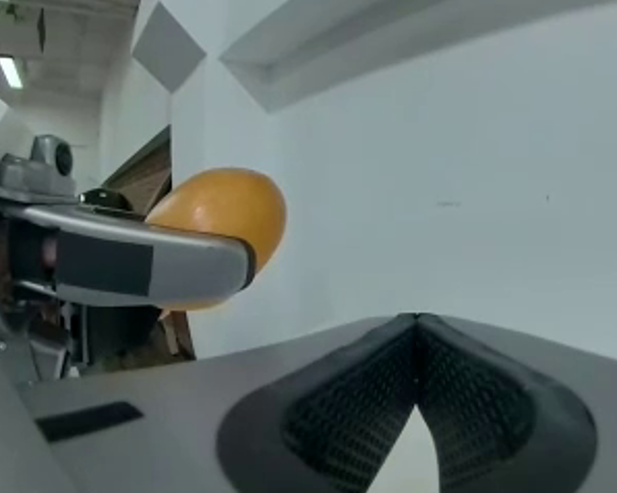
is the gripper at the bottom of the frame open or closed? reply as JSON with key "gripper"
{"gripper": "closed"}
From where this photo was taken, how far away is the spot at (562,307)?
Approx. 38.3 cm
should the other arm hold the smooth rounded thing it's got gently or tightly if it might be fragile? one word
Gently
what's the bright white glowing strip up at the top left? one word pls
Light
